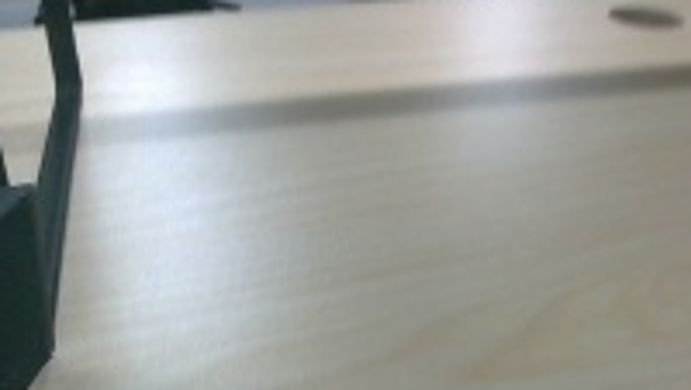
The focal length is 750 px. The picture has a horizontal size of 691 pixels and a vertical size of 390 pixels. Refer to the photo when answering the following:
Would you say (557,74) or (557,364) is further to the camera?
(557,74)

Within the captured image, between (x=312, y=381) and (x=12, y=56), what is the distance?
33.5 centimetres

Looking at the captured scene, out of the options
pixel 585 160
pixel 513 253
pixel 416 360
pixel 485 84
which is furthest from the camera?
pixel 485 84

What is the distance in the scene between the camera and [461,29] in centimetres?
52.3

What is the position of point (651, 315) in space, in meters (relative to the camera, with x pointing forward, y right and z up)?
(0.260, 0.105, -0.041)

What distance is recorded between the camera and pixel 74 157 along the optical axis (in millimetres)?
355

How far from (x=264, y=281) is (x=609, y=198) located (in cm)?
15.9

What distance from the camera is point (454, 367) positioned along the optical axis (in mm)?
236

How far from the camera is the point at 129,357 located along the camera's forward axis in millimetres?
237

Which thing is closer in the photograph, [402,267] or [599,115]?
[402,267]

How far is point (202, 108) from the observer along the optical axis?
403mm

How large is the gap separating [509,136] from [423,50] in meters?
0.13

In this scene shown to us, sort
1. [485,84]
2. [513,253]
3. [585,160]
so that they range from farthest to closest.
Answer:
[485,84]
[585,160]
[513,253]

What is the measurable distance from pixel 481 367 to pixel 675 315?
0.249 ft

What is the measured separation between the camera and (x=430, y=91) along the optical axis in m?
0.43

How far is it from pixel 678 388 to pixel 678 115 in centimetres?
22.2

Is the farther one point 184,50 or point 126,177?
point 184,50

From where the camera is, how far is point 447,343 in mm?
246

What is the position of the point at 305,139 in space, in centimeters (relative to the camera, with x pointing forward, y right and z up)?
(37.5, -2.0, 2.8)

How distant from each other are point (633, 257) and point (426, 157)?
108 mm

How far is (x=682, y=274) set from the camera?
11.13 inches

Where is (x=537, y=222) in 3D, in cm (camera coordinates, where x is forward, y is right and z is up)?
(31.2, 7.9, -1.1)

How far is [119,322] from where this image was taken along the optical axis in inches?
9.89
